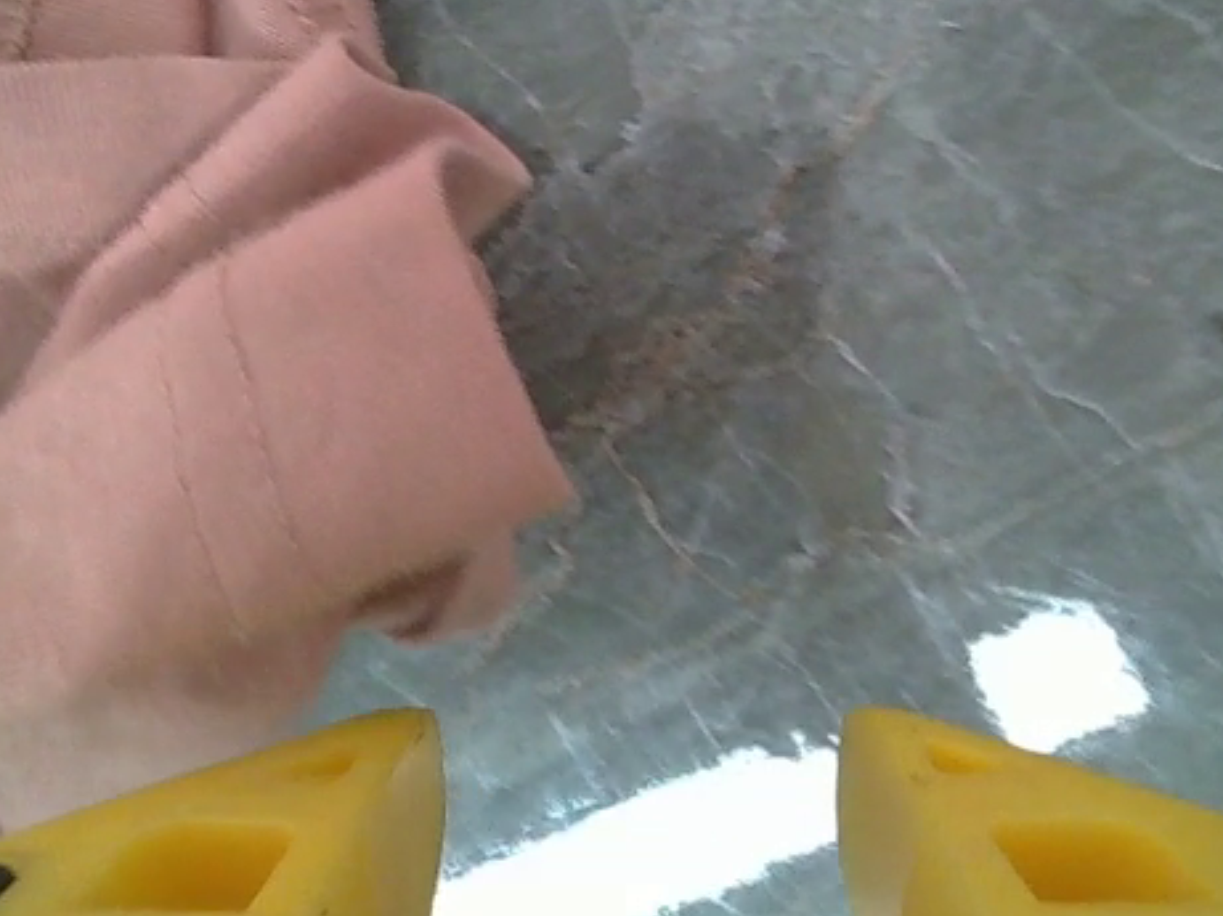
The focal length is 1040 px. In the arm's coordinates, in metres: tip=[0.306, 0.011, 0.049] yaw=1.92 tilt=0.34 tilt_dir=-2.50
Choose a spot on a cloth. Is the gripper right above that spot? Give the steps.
Cloth: pixel (99, 614)
Where the gripper would land: (669, 615)
Offset right in the image ≈ -0.045 m
Offset up in the image ≈ 0.015 m
Image right, in the arm's axes = (cos(yaw), sin(yaw)) = (cos(1.92), sin(1.92)) = (-0.342, 0.940)
Image up, in the arm's axes = (-sin(yaw), cos(yaw)) = (-0.940, -0.342)
Move = offset right · image right + offset up · image up = -0.045 · (-0.342, 0.940) + 0.015 · (-0.940, -0.342) = (0.001, -0.047) m
New position = tip + move = (0.306, 0.011) + (0.001, -0.047) = (0.307, -0.036) m
Distance to move = √(0.001² + (-0.047)²) = 0.047 m
Lined up (within 0.02 m)? 0.047 ≥ 0.02, so no
